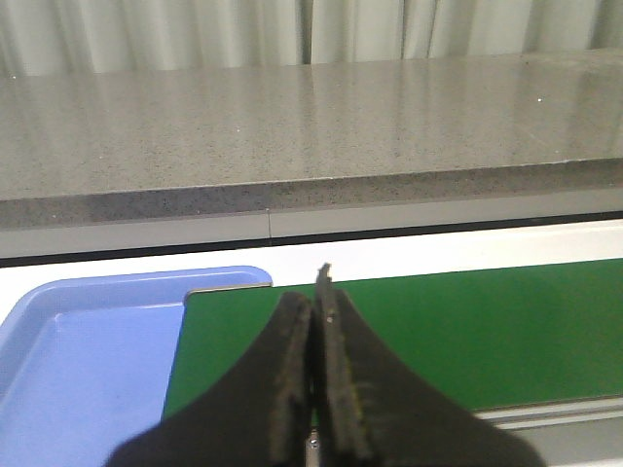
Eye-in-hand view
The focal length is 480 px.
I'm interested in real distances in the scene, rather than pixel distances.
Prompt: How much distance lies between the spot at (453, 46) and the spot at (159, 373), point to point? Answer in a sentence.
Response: A string stretched from the spot at (453, 46) to the spot at (159, 373) would measure 1074 mm.

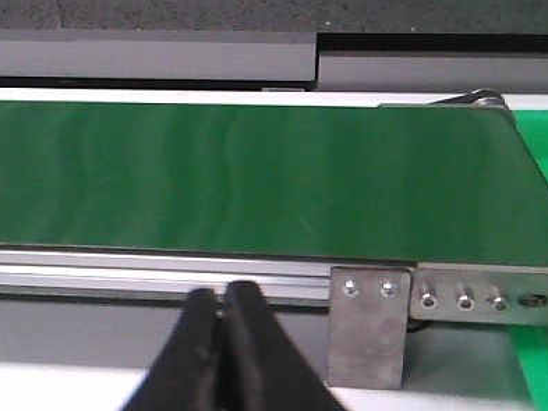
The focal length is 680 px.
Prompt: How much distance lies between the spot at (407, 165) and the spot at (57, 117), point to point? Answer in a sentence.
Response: A string stretched from the spot at (407, 165) to the spot at (57, 117) would measure 208 mm.

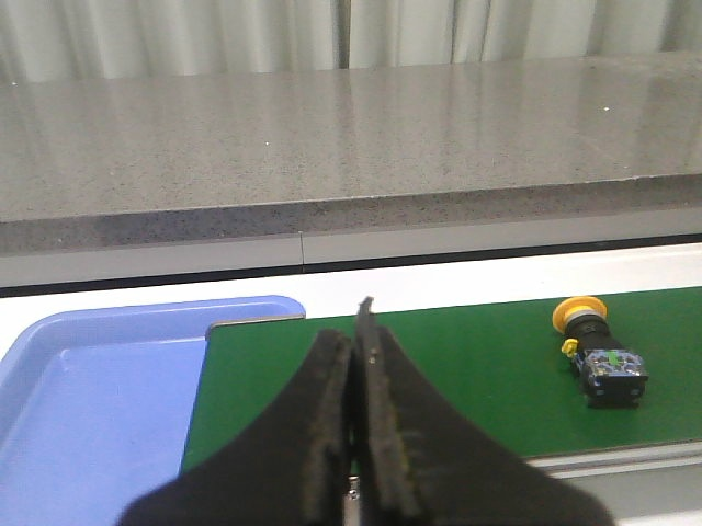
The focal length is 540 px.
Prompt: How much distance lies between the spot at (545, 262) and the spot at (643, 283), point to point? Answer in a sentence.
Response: A string stretched from the spot at (545, 262) to the spot at (643, 283) would measure 102 mm.

